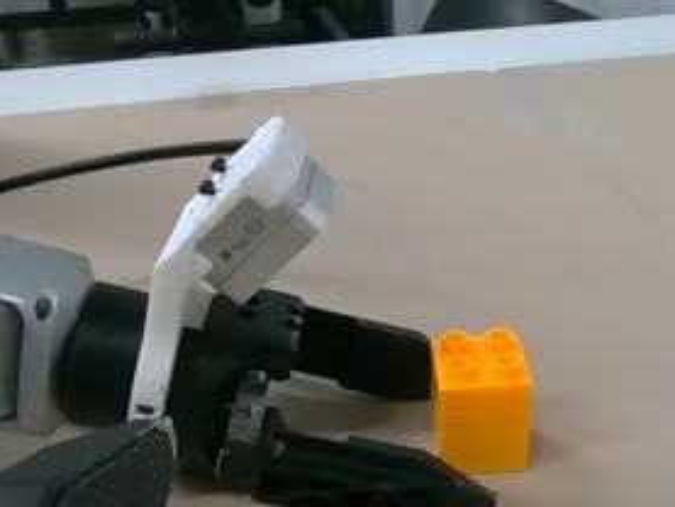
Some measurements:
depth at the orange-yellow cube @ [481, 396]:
30.3 cm
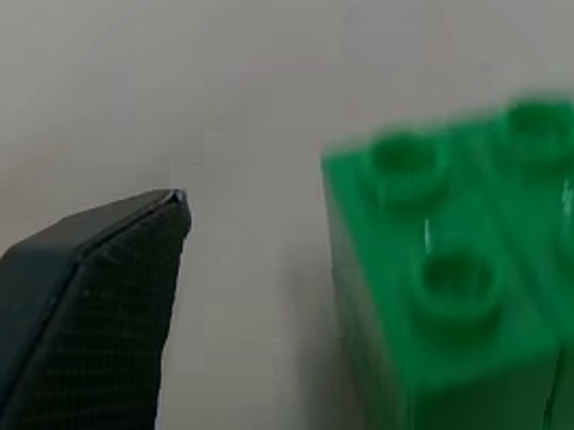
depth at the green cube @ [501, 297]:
8.8 cm
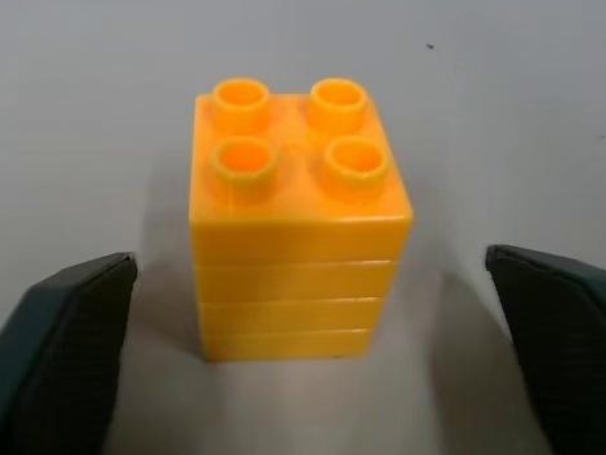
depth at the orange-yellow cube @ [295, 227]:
7.4 cm
